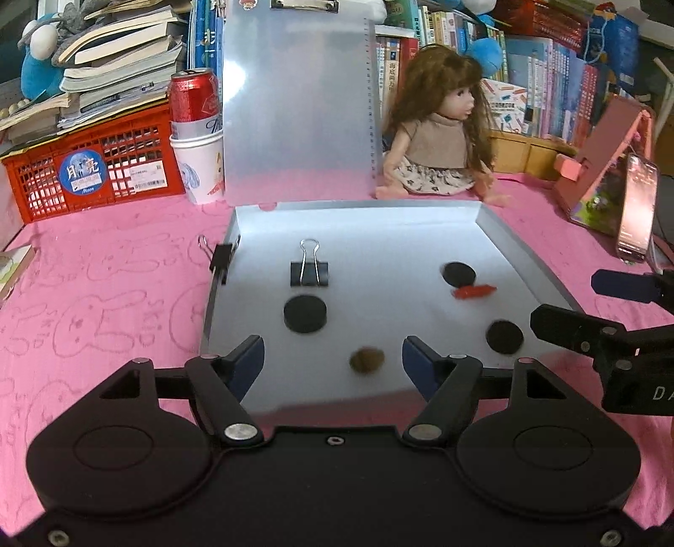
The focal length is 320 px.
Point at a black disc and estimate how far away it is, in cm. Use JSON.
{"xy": [305, 312], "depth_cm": 24.2}
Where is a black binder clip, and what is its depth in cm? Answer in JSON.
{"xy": [305, 274], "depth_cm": 27.5}
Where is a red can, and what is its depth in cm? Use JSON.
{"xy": [193, 90], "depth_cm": 30.6}
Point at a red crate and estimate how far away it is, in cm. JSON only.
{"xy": [134, 139], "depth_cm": 37.3}
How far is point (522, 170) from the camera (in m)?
0.549
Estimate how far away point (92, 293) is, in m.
0.255
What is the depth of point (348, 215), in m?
0.349
